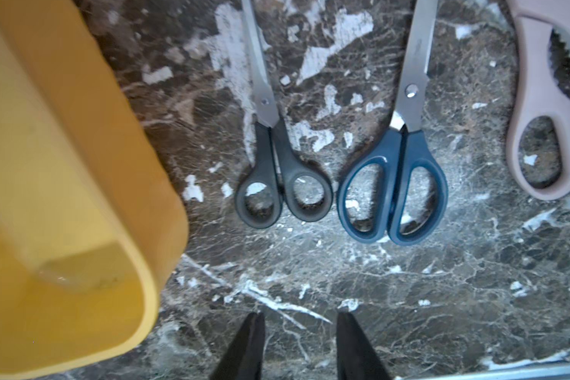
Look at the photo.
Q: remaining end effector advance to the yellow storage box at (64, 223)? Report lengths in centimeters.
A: 9.6 centimeters forward.
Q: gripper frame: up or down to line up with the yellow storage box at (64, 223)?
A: It's down in the gripper's frame.
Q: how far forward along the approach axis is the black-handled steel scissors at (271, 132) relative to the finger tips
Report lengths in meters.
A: Approximately 0.091 meters.
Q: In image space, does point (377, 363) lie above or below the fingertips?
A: In the photo, point (377, 363) is below the fingertips.
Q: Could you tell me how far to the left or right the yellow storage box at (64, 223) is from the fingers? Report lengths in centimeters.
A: Maybe 17.7 centimeters to the left.
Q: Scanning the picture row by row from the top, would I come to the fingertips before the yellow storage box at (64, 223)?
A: No.
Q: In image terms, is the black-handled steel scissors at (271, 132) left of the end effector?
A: Yes.
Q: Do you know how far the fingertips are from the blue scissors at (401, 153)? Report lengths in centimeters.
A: Distance is 10.7 centimeters.
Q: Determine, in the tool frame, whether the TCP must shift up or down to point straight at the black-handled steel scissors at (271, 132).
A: It's up.
